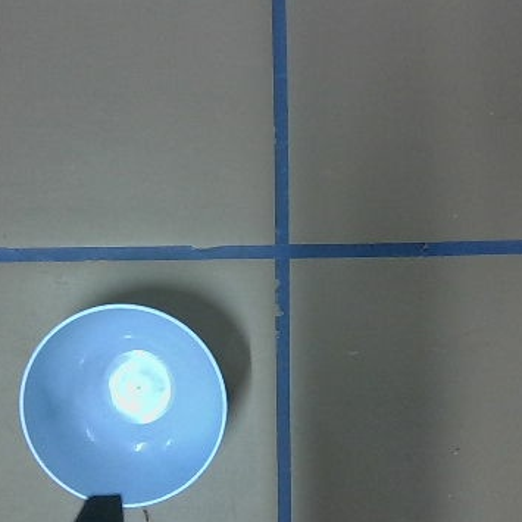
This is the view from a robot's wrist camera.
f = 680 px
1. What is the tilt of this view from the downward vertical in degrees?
4
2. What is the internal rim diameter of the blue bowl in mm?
128
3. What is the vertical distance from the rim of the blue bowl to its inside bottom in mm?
43
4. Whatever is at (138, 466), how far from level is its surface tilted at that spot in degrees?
53
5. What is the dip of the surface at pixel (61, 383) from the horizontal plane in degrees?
49
